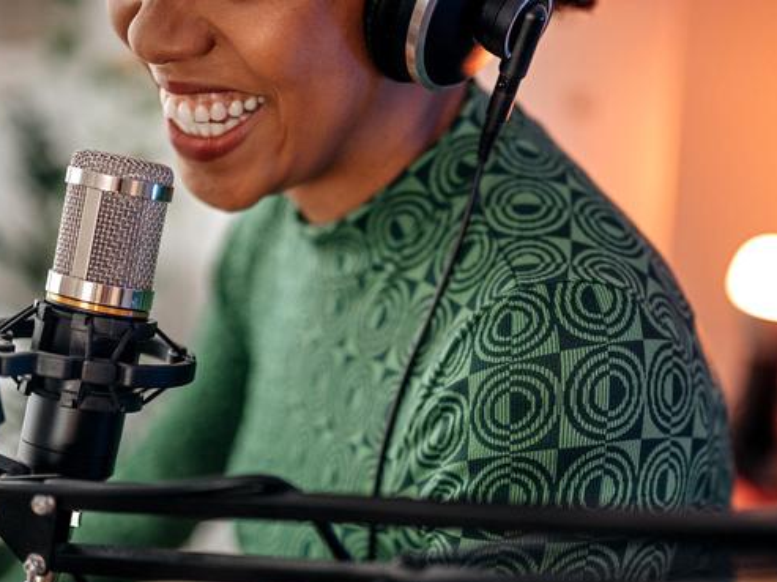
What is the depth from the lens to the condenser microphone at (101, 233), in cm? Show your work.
Edge pixels: (124, 155), (96, 311)
Physical span across the line of sight ≈ 8.3 cm
Span in pixels = √((124 - 96)² + (311 - 155)²) = 158 px
Focal length ≈ 1140 px
Depth = focal length × physical span / span in pixels = 1140 × 8.3 / 158 = 59.9 cm
